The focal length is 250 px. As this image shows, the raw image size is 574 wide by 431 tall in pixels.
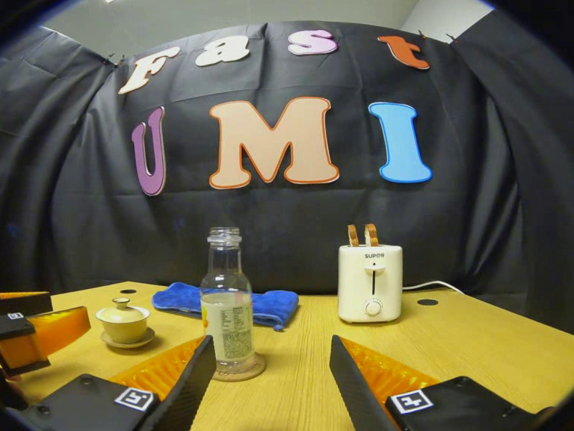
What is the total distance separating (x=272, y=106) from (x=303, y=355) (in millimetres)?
713

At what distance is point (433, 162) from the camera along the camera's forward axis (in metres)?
0.61

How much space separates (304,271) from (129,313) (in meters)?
0.46

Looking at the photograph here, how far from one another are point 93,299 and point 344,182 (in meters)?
0.80

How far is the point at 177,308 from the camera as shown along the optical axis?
1.435ft

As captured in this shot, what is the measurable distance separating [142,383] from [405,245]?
67.6cm

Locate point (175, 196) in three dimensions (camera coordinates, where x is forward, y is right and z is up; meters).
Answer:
(0.673, -0.343, 0.073)

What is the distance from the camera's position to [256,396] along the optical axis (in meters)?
0.18

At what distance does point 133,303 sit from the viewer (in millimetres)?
479

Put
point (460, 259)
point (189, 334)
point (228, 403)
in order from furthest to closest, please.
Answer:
point (460, 259), point (189, 334), point (228, 403)

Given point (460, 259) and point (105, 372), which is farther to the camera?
point (460, 259)

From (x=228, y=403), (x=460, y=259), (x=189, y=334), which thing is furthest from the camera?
(x=460, y=259)

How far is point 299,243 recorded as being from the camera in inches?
24.81

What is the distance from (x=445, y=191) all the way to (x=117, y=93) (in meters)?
1.36

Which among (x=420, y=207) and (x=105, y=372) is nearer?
(x=105, y=372)

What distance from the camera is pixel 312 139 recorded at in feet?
2.06

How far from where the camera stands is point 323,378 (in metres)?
0.22

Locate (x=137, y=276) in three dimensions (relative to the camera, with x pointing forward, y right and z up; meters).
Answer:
(0.696, -0.535, -0.233)

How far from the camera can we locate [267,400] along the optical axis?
0.18 metres

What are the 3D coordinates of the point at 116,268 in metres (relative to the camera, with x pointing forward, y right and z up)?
(0.666, -0.607, -0.196)

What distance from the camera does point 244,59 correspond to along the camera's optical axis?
0.68 m

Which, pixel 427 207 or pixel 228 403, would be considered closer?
pixel 228 403

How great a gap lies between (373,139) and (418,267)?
44.2 cm
